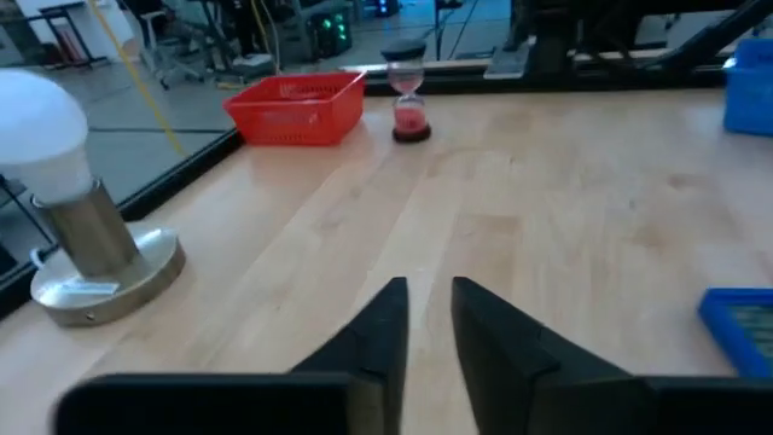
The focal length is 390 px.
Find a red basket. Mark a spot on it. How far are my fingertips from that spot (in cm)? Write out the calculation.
Where the fingertips would meet: pixel (425, 290), depth ≈ 11.0 cm
Red basket: pixel (298, 109), depth ≈ 43.9 cm
Forward = object depth - fingertip depth = 43.9 - 11.0 = 32.9 cm
Right of the fingertips ≈ -11.2 cm
Down from the fingertips ≈ -14.5 cm
Distance = √(forward² + right² + down²) = √(32.9² + (-11.2)² + (-14.5)²) = 37.7 cm
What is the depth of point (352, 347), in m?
0.07
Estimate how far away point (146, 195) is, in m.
0.38
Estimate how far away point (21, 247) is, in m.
1.90
